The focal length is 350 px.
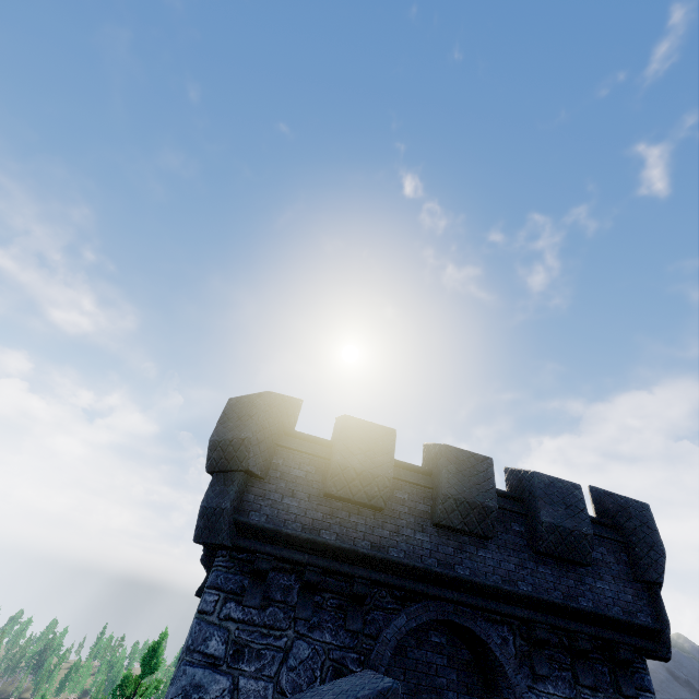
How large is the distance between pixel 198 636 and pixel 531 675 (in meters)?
6.60

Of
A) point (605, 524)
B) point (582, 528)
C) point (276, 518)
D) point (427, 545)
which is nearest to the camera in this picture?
point (276, 518)

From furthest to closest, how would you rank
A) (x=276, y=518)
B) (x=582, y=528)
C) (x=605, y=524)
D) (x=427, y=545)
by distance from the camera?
(x=605, y=524) → (x=582, y=528) → (x=427, y=545) → (x=276, y=518)

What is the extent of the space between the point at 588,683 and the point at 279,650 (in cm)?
632

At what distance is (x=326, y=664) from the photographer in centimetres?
635

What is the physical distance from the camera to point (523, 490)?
29.4 ft

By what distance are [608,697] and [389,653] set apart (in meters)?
4.84

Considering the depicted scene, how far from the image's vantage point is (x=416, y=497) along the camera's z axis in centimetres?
812

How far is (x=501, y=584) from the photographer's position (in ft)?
24.4

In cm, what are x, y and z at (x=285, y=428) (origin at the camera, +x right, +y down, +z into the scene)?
(-152, 188, 829)

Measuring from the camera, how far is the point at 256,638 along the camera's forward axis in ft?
20.7

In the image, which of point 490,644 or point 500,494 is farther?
point 500,494

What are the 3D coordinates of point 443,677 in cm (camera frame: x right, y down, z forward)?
(203, 706, 752)

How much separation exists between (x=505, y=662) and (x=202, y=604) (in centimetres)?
609

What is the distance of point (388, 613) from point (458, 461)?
3.47 m

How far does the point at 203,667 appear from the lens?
5.92 m

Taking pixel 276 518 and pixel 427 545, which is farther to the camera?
pixel 427 545

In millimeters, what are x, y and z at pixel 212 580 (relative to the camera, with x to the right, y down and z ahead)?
(-2643, 4454, 6738)

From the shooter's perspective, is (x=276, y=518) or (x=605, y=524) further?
(x=605, y=524)

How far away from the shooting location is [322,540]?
7.04m

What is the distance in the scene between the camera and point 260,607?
6578 millimetres

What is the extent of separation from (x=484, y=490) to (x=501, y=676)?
11.5ft

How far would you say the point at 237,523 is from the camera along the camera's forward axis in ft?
22.5
